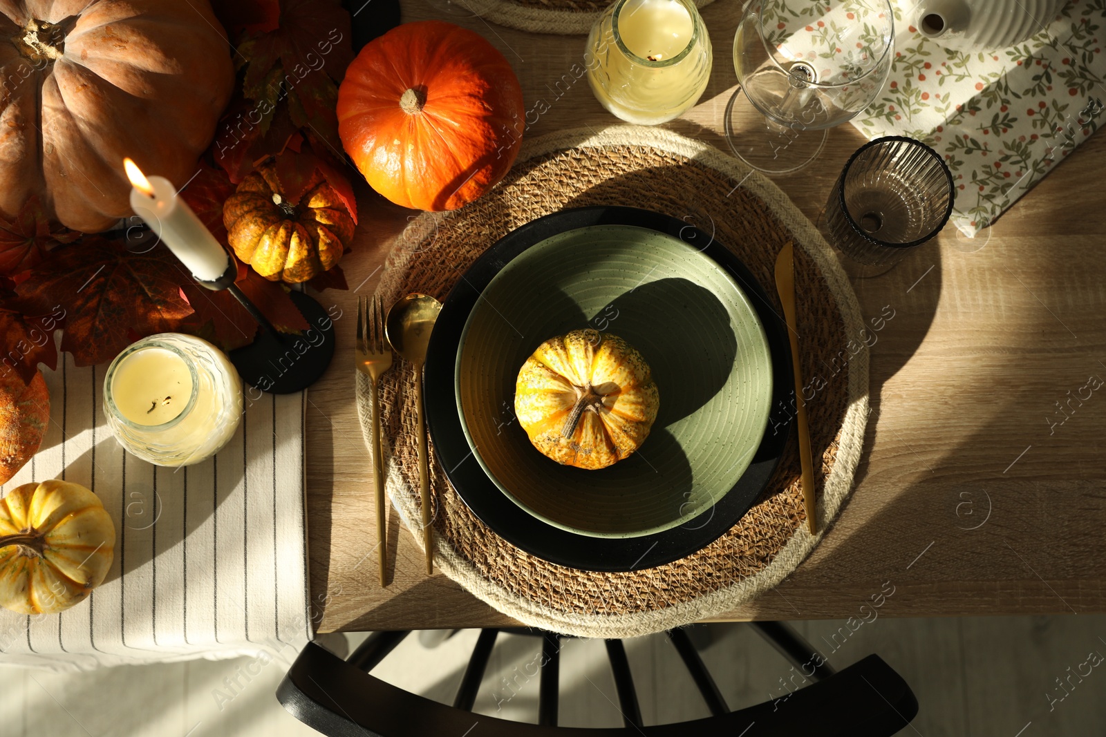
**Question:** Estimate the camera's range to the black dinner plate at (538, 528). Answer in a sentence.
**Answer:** The range from the camera to the black dinner plate at (538, 528) is 61.7 cm.

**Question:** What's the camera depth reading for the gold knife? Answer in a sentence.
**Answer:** In camera coordinates, the gold knife has a depth of 64.8 cm.

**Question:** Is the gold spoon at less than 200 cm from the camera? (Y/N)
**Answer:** Y

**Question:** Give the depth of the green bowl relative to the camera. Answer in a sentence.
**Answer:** The scene depth at the green bowl is 64.5 cm.

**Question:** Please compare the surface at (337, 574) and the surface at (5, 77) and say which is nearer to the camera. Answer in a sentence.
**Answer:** The surface at (337, 574) and the surface at (5, 77) differ in depth, and the closer of them is the surface at (5, 77).

